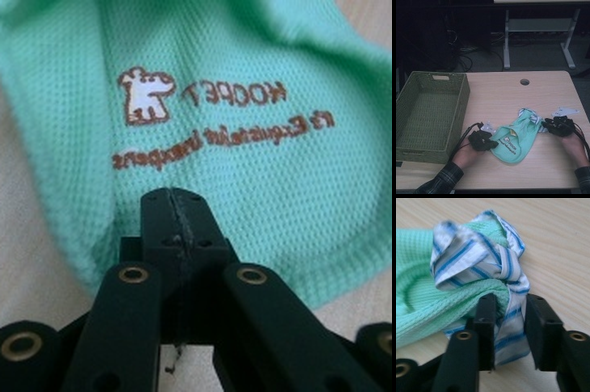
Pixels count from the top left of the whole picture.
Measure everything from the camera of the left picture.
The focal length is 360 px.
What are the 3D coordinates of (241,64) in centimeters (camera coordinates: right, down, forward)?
(1.5, -4.6, 12.8)

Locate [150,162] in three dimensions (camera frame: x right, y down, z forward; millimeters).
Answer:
(-13, -10, 101)

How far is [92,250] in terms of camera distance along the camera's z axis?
0.09 metres

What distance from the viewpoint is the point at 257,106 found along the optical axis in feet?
0.40

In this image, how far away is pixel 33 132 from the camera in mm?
92

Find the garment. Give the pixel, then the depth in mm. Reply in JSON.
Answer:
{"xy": [250, 123], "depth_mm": 116}

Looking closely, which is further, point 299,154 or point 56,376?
point 299,154

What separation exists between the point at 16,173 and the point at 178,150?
5.1 cm

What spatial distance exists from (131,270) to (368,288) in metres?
0.08

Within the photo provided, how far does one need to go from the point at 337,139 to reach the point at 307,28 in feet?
0.17

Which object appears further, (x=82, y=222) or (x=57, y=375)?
(x=82, y=222)

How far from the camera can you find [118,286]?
6.6 centimetres

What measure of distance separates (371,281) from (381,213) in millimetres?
21

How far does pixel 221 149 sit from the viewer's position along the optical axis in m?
0.11

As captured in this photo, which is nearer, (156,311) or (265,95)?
(156,311)

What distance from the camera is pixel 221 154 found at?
10.7 cm

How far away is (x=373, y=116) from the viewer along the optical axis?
5.47 inches

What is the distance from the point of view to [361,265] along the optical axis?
109 millimetres
